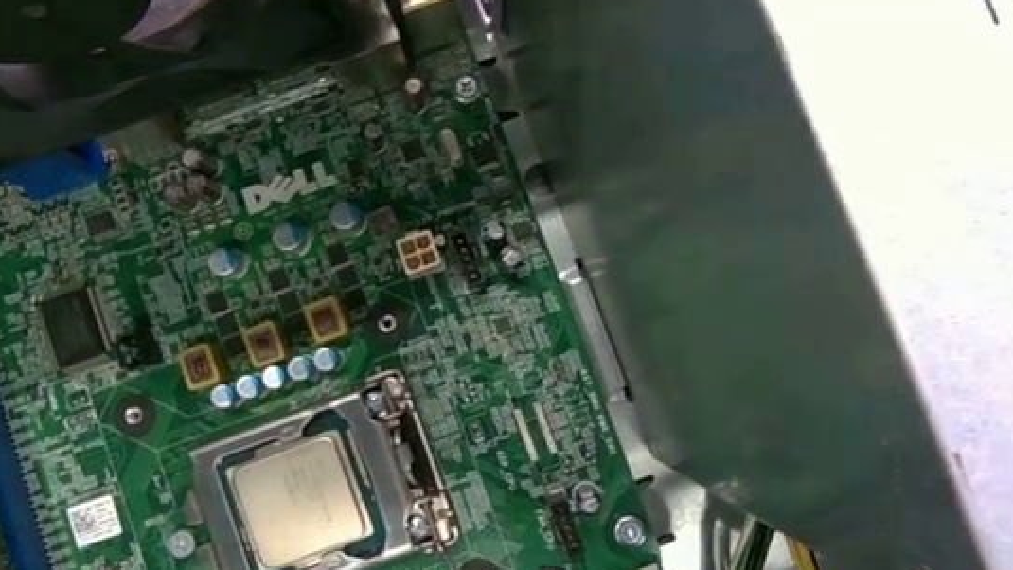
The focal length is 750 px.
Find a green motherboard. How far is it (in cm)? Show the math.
Position in the image: (284, 351)
Opposite edges: (25, 477), (565, 294)
Apparent span = sqrt((565 - 25)^2 + (477 - 294)^2) = 570 px
Physical span: about 16.0 cm
Depth = focal length * physical span / apparent span = 750 * 16.0 / 570 = 21.1 cm
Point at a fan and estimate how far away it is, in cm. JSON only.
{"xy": [33, 33], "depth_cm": 12.3}
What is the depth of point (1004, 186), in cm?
7.1
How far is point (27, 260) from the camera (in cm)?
21.3
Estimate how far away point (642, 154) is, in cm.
12.8
